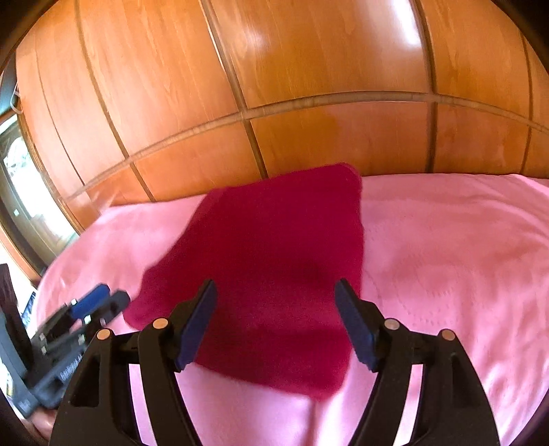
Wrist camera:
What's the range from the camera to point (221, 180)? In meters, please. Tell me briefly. Depth: 0.511 meters.
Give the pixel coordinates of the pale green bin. I can't spot any pale green bin.
